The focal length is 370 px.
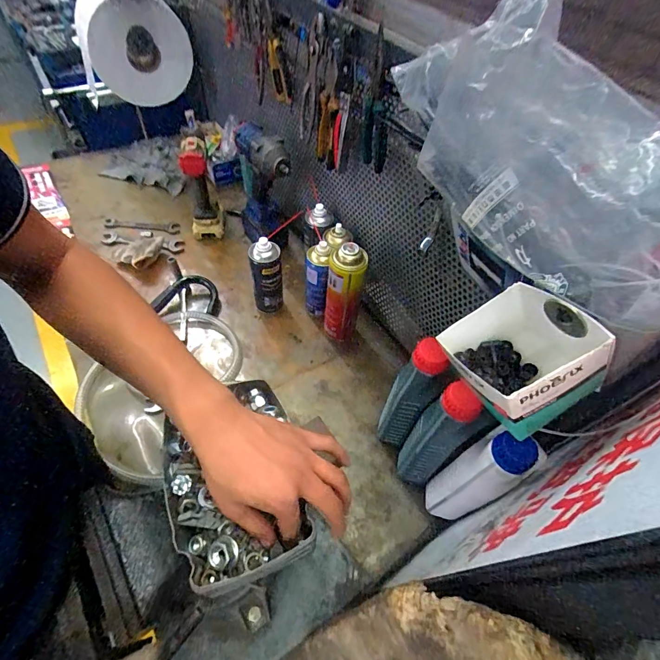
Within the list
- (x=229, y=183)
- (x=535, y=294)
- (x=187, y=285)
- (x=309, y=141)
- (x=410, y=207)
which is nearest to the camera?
(x=535, y=294)

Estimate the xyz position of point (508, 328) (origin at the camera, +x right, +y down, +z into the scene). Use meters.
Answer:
(0.171, -0.002, 0.356)

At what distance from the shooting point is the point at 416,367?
19.87 inches

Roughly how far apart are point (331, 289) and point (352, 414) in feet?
0.803

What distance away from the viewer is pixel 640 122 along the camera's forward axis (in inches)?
13.40

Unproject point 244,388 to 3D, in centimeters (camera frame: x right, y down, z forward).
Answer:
(-10.3, 7.1, 44.8)

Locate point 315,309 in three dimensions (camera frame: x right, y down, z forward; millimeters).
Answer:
(-32, -46, 828)

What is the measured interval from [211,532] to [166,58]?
3.578ft

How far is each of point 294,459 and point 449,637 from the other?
175 mm

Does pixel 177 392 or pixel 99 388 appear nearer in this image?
pixel 177 392

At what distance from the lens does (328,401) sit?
29.11 inches

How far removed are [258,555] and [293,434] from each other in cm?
12.6

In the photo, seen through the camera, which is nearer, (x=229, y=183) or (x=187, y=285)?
(x=187, y=285)

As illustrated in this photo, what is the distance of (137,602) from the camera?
13.85 inches

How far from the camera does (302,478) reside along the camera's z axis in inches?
13.69

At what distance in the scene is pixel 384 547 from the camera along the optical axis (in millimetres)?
586

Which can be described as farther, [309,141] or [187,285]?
[187,285]

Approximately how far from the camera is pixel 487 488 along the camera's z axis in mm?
465

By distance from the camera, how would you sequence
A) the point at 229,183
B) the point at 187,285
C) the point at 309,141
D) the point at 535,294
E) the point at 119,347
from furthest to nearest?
the point at 229,183 > the point at 187,285 > the point at 309,141 > the point at 119,347 > the point at 535,294

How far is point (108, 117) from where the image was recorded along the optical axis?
3.882 feet

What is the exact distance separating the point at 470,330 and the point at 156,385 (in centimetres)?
29.9

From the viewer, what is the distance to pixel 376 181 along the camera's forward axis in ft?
2.262

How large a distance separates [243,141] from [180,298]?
365 millimetres
